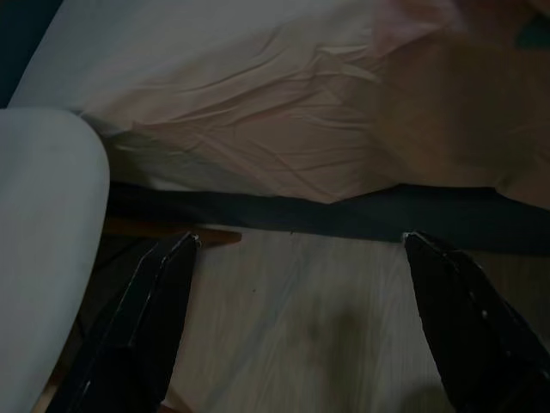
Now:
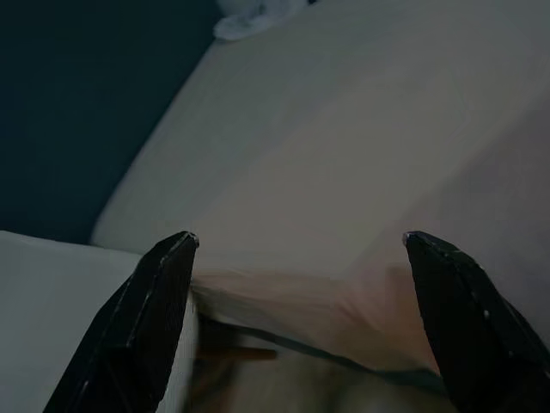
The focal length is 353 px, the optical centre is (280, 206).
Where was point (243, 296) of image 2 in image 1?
[164, 125]
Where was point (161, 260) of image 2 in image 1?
on the gripper
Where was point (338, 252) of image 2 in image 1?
[260, 21]
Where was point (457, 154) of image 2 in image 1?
out of view
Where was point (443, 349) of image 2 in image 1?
on the gripper
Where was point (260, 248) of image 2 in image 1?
[173, 52]
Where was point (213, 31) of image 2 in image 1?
out of view
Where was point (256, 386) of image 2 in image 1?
[220, 271]
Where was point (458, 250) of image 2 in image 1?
on the gripper
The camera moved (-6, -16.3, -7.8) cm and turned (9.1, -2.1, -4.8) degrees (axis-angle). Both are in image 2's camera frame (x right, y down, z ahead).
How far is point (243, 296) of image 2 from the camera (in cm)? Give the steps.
In image 1: (164, 125)
Lens distortion: small
Without the rotation = (164, 125) rotated by (-9.1, 2.1, 4.8) degrees = (185, 174)
Shift in y = 174 - 296 = -122 px
Pixels from centre = 174 - 206 = -32 px
Depth = (focal length * move down - pixels from centre * move ahead) / shift = (353 * (-16.3) - (-32) * (-7.8)) / (-122) = (-5753.9 - 249.6) / (-122) = -6003.5 / (-122) = 49.2 cm
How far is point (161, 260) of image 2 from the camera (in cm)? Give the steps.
In image 1: it moves with the camera, so can't triangulate
Depth by eye ~ 8.8 cm
